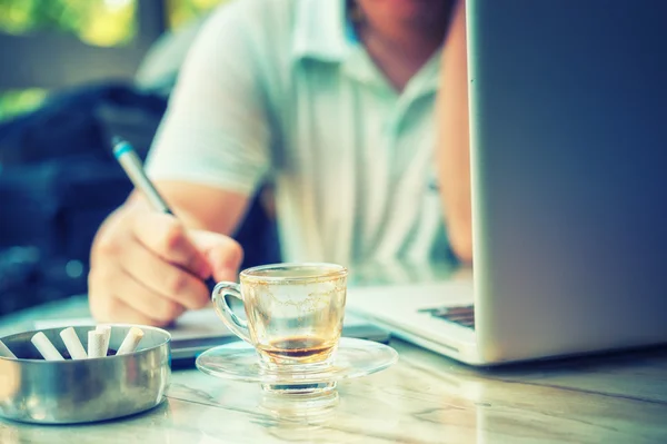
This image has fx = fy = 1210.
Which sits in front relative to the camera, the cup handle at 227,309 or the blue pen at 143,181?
The cup handle.
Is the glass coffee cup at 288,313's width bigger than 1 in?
Yes.
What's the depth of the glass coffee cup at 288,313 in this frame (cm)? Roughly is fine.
66 cm.
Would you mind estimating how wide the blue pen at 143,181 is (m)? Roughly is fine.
0.01 m.
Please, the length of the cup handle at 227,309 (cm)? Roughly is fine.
4 cm.
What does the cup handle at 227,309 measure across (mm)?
16 mm.
